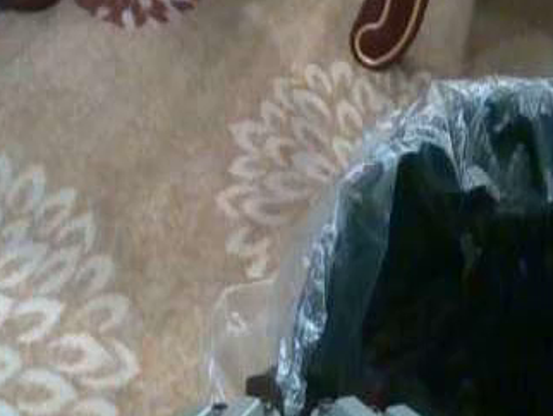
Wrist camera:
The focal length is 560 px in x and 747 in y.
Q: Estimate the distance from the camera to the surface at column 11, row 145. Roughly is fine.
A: 27 in.
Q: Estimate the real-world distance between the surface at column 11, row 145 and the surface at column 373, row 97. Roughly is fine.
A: Roughly 20 in in a straight line.
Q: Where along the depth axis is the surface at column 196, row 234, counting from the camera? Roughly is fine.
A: 26 in.
